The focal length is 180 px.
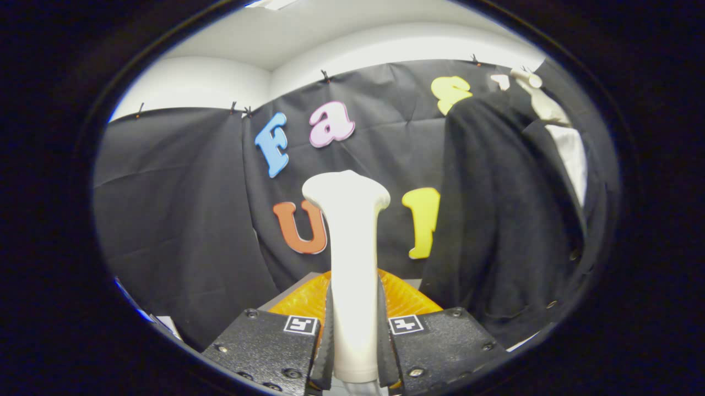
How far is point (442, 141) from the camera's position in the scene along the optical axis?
56.2 cm

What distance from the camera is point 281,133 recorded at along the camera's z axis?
753 millimetres

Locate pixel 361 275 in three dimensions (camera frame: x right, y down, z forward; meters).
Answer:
(0.003, 0.055, 0.104)

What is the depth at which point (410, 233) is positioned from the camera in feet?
2.102

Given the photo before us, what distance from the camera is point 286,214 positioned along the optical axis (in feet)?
2.610

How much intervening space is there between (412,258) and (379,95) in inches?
30.33

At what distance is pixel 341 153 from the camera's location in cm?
69.3

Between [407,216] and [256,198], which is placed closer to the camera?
[407,216]

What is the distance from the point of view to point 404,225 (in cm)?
64.5

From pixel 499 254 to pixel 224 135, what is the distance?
1.156 m

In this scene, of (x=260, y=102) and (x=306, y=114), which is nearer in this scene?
(x=306, y=114)

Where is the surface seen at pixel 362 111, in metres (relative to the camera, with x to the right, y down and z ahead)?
(0.021, -0.411, 0.637)

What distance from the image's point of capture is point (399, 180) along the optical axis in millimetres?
639

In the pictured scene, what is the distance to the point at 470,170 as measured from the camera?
7.74 inches

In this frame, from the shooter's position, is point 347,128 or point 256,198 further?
point 256,198

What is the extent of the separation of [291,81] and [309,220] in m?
1.160

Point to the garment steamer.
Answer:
(352, 264)

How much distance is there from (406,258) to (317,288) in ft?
2.047
